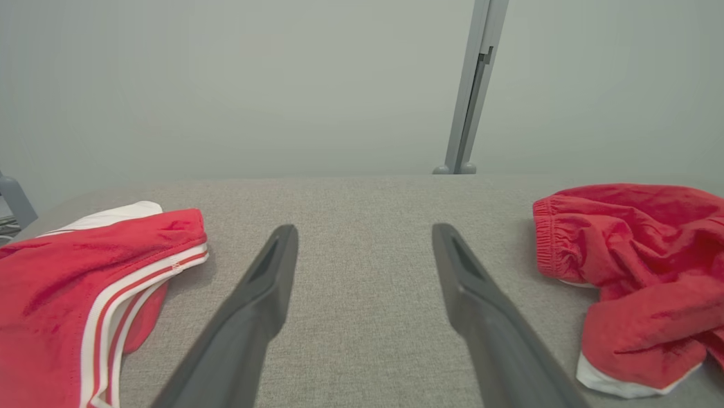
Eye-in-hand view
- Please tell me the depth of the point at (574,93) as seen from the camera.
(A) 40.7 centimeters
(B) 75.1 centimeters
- B
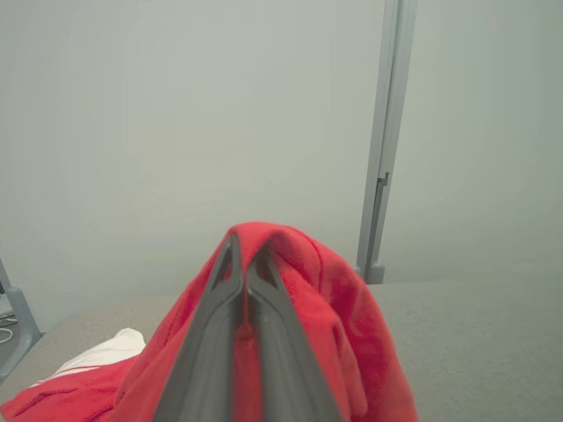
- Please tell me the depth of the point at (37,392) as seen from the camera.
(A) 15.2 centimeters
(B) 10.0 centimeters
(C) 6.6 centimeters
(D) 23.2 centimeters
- D
